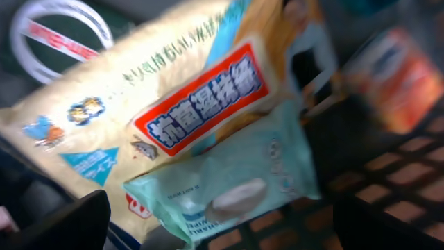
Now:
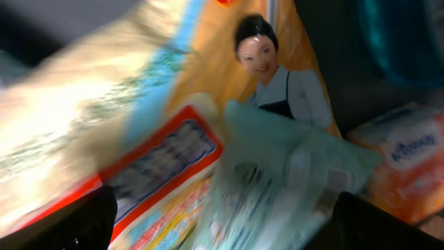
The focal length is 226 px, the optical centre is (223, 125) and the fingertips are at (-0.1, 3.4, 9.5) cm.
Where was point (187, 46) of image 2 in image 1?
out of view
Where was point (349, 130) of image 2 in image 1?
[346, 60]
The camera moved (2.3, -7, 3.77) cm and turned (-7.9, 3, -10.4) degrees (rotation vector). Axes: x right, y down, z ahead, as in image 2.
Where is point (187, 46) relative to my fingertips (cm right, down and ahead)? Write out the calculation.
Same point in image 1: out of view, so can't triangulate
Estimated depth: about 8.6 cm
Right of the camera = (x - centre x) * depth / focal length = (187 - 223) * 8.6 / 226 = -1.4 cm
Down from the camera = (y - centre y) * depth / focal length = (46 - 125) * 8.6 / 226 = -3.0 cm
From the fingertips = (right, down, depth) - fingertips = (-1.4, -3.0, 8.6) - (-0.1, 3.4, 9.5) = (-1.3, -6.4, -0.9) cm
Would the fingertips close on that exact spot? no
